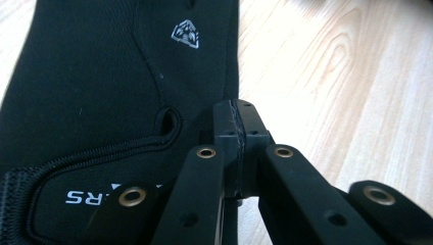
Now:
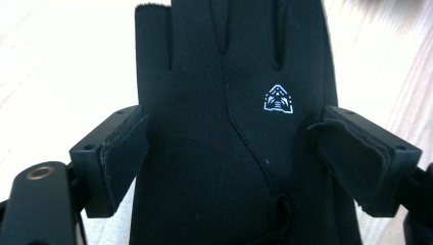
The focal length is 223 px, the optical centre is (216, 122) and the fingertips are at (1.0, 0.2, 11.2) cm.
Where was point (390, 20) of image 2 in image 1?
[299, 7]
